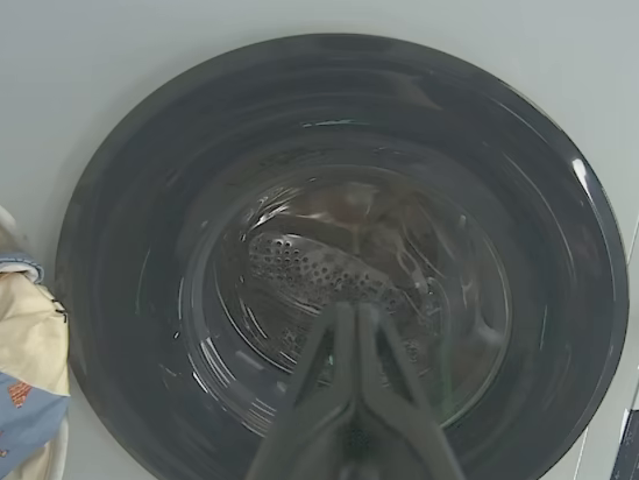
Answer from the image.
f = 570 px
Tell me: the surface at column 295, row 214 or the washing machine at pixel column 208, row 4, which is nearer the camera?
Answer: the washing machine at pixel column 208, row 4
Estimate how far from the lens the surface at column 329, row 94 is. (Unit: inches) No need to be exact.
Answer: 17 in
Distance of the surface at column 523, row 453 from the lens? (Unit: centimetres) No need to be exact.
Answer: 53 cm
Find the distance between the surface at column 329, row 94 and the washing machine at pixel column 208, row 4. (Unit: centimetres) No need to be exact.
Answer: 11 cm
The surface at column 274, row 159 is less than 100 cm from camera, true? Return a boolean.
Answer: true
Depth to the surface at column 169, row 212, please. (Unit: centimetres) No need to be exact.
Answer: 49 cm
